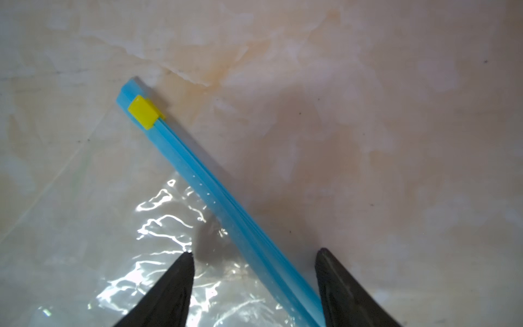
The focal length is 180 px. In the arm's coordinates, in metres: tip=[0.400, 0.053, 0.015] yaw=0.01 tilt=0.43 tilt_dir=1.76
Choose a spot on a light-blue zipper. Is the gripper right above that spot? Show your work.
Light-blue zipper: at (203, 181)
Where the gripper would land: (252, 253)
Error right in the image: about -0.027 m
Error up in the image: about 0.037 m
Image right, in the arm's axes = (cos(yaw), sin(yaw)) = (cos(0.01), sin(0.01)) = (1.000, 0.010)
Image up, in the arm's axes = (-sin(yaw), cos(yaw)) = (-0.010, 1.000)
Move = error right * image right + error up * image up = -0.027 * (1.000, 0.010) + 0.037 * (-0.010, 1.000) = (-0.027, 0.037) m
Target = tip + move = (0.400, 0.053) + (-0.027, 0.037) = (0.373, 0.090) m
Length of the move = sqrt((-0.027)^2 + 0.037^2) = 0.046 m
Lined up (within 0.02 m)? 0.046 >= 0.02, so no
